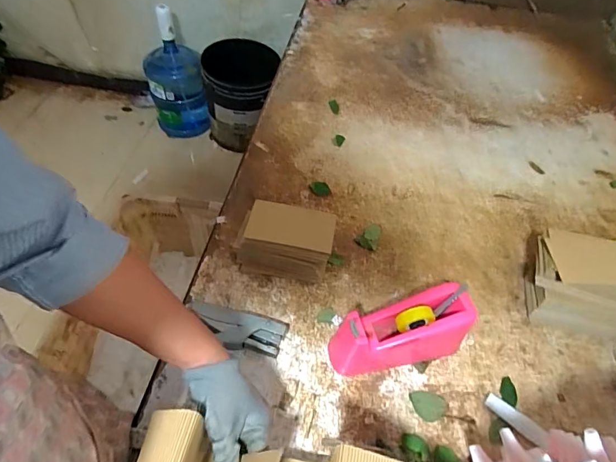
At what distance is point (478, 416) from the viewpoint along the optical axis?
592 millimetres

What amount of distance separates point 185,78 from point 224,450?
5.216 ft

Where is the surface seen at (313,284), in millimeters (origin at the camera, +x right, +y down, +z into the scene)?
(10, 87, 694)

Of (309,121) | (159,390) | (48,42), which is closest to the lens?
(159,390)

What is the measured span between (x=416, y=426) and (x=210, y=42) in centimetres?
168.1

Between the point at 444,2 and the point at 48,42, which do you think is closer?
the point at 444,2

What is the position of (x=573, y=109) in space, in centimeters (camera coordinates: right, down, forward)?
(68.4, -31.3, 104.0)

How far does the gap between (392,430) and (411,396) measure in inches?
2.17

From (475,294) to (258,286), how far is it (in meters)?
0.369

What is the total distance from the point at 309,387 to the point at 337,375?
4.4 centimetres

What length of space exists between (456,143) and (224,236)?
567 millimetres

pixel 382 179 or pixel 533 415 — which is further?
pixel 382 179

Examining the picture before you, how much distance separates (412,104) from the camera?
1.009 metres

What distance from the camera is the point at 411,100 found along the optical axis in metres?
1.016

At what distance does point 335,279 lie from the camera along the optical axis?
0.711 meters

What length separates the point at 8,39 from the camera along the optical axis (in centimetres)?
189.4

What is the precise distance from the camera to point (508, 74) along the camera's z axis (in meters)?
1.072

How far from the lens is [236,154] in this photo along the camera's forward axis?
1.844 meters

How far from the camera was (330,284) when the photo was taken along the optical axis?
2.308 feet

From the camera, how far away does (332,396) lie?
598 millimetres

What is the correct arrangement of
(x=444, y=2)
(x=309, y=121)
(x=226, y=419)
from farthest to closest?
(x=444, y=2) → (x=309, y=121) → (x=226, y=419)

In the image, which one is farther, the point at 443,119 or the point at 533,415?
the point at 443,119

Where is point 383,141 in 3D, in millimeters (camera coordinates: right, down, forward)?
(168, -198, 911)
